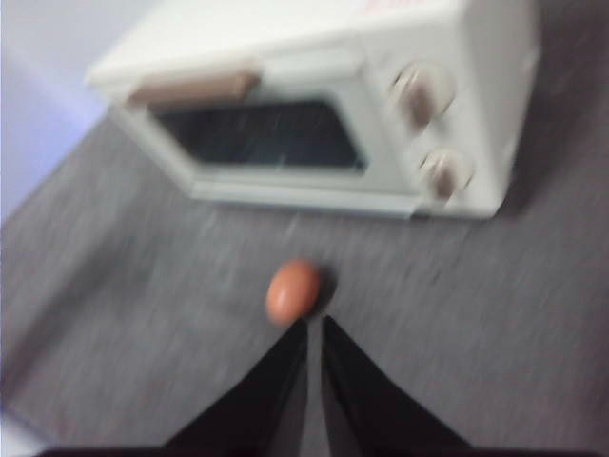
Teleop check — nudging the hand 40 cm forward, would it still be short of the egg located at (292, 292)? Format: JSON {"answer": false}
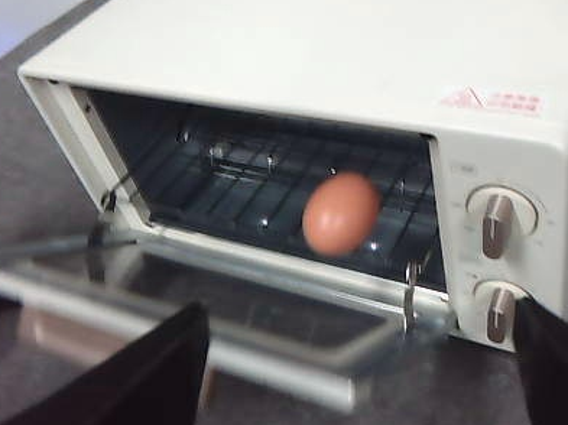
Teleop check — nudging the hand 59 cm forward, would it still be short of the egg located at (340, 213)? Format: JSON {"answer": false}
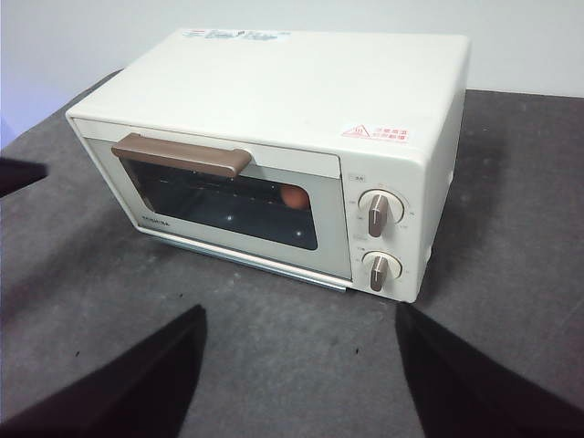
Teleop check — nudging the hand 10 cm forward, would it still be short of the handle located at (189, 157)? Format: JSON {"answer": true}
